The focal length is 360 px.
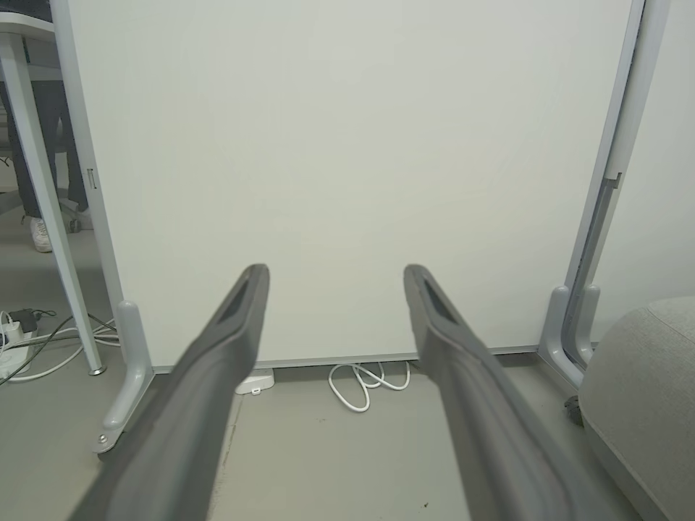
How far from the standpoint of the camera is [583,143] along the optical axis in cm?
69.8

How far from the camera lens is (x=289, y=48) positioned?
0.584 m

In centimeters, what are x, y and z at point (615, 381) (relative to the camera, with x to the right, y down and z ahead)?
(43.2, 19.6, 56.4)

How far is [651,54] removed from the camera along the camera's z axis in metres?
0.640

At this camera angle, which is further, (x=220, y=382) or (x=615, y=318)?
(x=615, y=318)

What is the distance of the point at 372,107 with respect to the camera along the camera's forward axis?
63.3 centimetres

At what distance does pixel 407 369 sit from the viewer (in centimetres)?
91.0

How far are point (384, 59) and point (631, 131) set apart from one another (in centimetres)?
53.1

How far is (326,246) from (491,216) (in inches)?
13.90

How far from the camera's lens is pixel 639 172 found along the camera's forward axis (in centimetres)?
73.4

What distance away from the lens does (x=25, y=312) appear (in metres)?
1.007

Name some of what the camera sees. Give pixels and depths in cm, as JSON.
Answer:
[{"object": "power strip", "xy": [3, 359], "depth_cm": 89.3}, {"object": "desk leg", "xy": [44, 180], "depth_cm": 74.2}]

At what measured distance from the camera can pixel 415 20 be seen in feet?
1.919

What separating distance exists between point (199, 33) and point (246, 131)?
0.168 metres

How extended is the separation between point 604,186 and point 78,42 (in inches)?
40.71

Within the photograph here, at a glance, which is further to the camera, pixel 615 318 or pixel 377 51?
pixel 615 318

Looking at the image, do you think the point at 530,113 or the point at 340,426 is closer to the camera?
the point at 530,113

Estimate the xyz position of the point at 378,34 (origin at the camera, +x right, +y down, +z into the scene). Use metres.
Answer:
(0.054, -0.388, 0.588)
